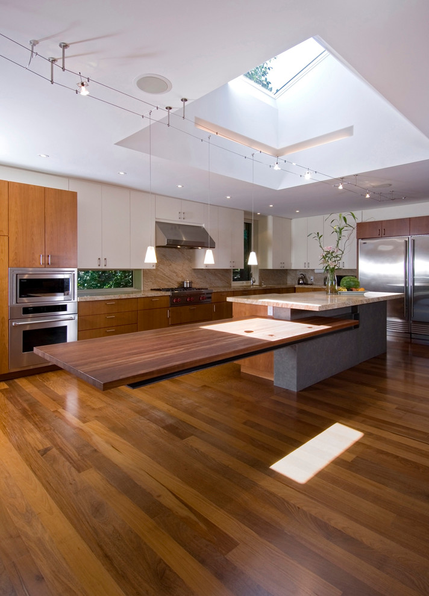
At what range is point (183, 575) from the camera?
1347 millimetres

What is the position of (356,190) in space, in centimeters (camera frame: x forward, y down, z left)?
(524, -164, -217)

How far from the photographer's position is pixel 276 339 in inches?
91.5

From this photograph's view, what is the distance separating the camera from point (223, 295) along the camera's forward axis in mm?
6172

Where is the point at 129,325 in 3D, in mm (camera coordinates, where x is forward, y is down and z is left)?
(4781, 381, 1177)

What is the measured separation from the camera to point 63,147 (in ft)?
11.0

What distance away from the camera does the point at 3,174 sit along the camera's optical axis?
13.3 ft

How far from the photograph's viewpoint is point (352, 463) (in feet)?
7.00

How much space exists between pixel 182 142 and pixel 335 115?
77.8 inches

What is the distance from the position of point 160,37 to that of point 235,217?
4.88 metres

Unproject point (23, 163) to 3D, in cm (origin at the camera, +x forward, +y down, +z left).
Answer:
(397, -155, 220)

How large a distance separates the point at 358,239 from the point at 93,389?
5.45 metres

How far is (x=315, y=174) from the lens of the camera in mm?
4656

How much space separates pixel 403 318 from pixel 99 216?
17.3ft

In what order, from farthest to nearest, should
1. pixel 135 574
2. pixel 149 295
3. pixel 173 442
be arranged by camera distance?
pixel 149 295 > pixel 173 442 > pixel 135 574

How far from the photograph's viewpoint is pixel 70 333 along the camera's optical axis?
425 cm

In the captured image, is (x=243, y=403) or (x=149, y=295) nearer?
(x=243, y=403)

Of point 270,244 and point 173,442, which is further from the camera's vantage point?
point 270,244

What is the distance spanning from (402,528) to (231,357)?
1135 millimetres

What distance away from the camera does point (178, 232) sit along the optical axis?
5.50 meters

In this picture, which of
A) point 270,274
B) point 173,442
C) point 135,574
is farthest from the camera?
point 270,274

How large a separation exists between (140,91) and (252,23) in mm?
912
